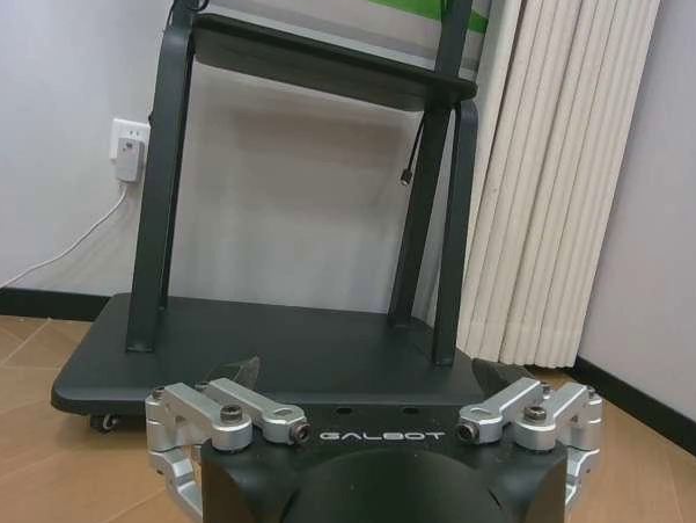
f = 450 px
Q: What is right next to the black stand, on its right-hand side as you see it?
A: A cream-coloured pleated curtain hangs to the right of the stand.
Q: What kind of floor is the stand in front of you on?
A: It is on a light brown floor that looks like wood or tile.
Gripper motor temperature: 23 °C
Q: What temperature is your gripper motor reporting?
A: 23 °C
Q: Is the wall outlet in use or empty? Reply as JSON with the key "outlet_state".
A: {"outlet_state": "in use"}
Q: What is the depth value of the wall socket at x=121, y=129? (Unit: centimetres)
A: roughly 90.9 cm
